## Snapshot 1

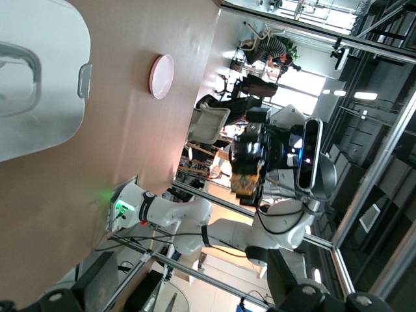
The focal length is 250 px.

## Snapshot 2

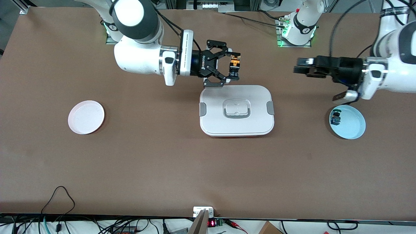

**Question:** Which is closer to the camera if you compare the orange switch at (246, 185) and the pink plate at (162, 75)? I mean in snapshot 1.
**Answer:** The closer one is the orange switch.

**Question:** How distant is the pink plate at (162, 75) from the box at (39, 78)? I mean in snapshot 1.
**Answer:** Somewhere around 720 mm.

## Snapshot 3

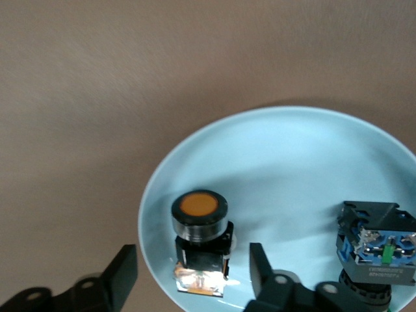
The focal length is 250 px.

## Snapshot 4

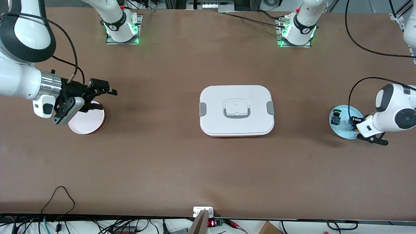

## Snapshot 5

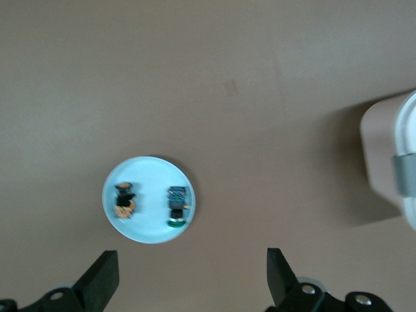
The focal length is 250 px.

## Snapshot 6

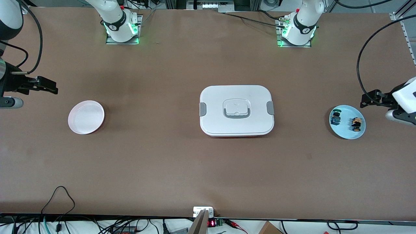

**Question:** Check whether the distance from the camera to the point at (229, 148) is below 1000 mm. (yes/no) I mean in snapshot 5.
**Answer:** yes

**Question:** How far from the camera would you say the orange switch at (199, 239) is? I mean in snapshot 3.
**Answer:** Somewhere near 144 mm.

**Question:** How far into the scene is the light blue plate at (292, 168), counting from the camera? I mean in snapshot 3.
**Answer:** Estimated at 154 mm.

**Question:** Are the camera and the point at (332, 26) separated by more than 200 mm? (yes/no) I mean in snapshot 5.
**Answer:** yes

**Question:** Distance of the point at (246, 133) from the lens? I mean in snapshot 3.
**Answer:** 147 mm, roughly.

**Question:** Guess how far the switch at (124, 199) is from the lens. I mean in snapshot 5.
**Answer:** The camera is 495 mm from the switch at (124, 199).

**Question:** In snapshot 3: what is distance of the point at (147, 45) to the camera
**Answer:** 140 mm.

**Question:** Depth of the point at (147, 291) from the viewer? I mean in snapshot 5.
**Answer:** It's 564 mm away.

